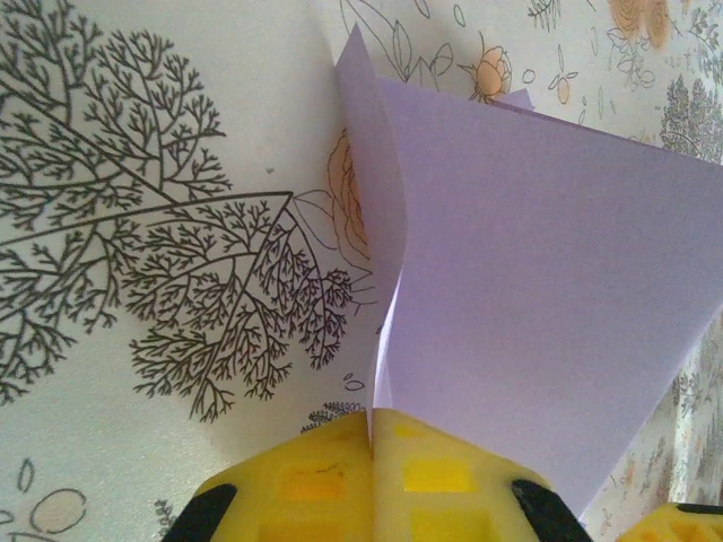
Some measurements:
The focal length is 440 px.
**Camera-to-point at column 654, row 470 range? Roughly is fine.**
~31 centimeters.

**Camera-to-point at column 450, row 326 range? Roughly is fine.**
~11 centimeters.

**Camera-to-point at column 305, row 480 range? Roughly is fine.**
~7 centimeters.

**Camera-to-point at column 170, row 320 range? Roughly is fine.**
~8 centimeters.

